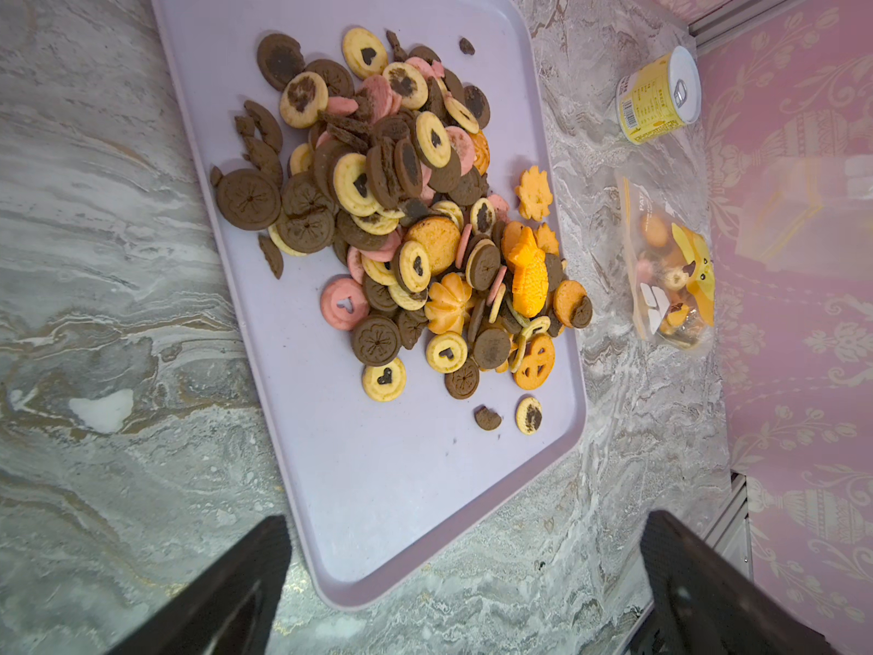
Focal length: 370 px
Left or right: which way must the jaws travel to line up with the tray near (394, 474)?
It's left for the tray near (394, 474).
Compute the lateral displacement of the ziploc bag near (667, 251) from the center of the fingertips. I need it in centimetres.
I'd say 24.1 centimetres to the right.
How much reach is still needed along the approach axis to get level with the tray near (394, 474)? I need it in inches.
Approximately 4.7 inches.
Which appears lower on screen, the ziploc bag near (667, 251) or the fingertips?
The fingertips are lower in the camera image.
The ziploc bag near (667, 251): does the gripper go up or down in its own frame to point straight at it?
It's down.
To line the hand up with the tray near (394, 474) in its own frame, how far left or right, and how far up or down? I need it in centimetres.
It's 5.0 centimetres to the left and 11.2 centimetres down.
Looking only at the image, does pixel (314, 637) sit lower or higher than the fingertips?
In the image, pixel (314, 637) appears lower than the fingertips.
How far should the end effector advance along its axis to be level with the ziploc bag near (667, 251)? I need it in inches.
14.6 inches from the fingertips.
